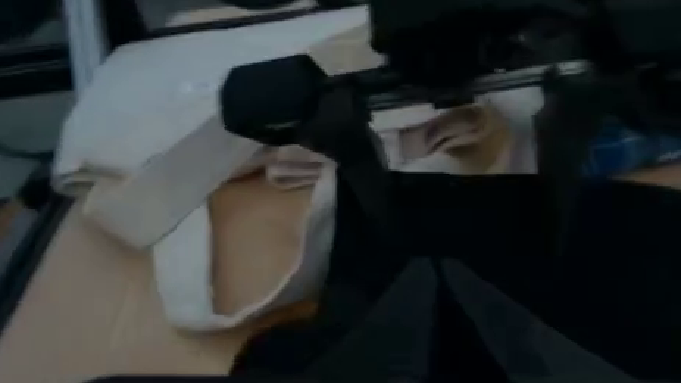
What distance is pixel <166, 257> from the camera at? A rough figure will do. about 0.27 metres
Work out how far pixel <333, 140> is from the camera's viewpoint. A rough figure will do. about 0.20 metres
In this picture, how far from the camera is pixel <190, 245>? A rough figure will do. about 0.27 metres
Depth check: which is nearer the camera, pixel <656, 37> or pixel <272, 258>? pixel <656, 37>
